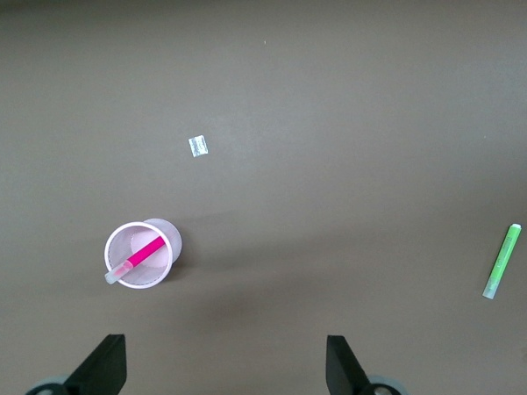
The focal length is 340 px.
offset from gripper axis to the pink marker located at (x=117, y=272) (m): 0.16 left; 0.04 down
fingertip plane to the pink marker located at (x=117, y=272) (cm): 28
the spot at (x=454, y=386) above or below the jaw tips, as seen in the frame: below
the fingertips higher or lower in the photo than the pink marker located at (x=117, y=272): lower
